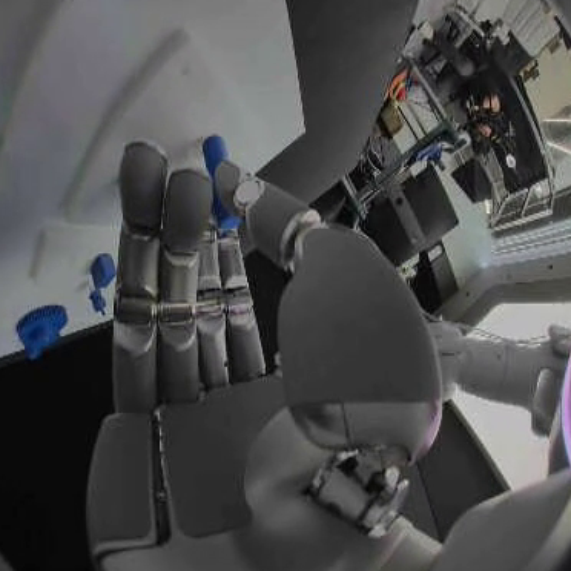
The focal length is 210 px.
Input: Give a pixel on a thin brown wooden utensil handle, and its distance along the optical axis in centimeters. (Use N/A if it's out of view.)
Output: N/A
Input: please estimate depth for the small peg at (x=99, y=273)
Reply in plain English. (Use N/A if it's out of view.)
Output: Somewhere near 13 cm.
